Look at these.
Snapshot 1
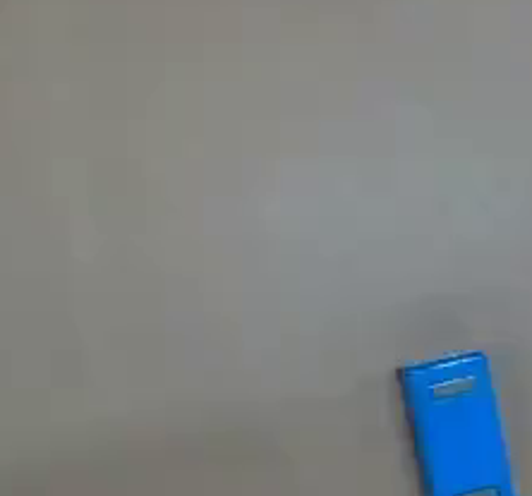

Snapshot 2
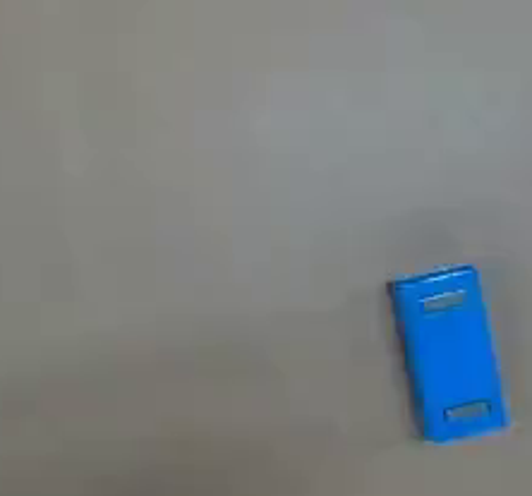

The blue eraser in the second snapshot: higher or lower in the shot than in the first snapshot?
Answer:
higher
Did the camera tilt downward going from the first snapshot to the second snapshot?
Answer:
yes
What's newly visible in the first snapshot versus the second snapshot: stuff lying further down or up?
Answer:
up
